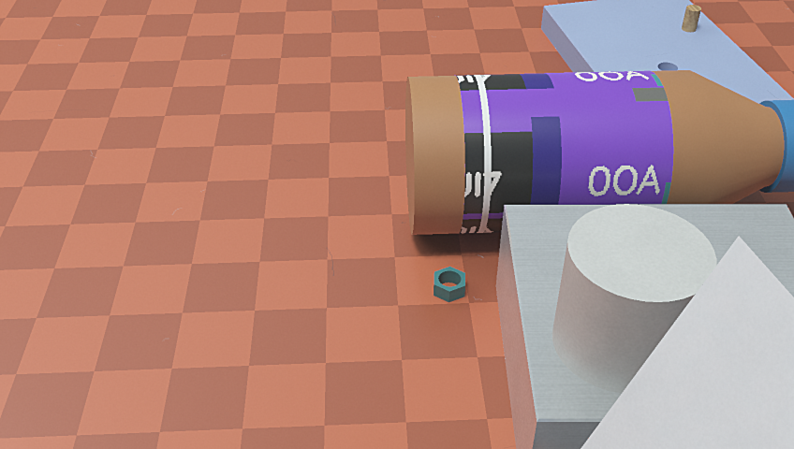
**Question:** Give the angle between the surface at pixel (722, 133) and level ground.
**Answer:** 49 deg

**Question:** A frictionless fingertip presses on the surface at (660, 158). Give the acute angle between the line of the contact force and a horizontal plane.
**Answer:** 30 deg

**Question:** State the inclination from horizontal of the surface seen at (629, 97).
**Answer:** 16 deg

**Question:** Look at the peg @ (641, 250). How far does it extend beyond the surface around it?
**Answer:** 3.0 centimetres

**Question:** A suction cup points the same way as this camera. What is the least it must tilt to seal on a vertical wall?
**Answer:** 40 deg

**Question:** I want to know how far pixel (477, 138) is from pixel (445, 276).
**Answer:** 4.5 centimetres

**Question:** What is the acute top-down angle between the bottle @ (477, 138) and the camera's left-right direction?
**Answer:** 3 deg

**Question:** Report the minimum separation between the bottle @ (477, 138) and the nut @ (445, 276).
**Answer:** 1.1 centimetres

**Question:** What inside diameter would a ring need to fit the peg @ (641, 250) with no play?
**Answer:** 3.2 centimetres

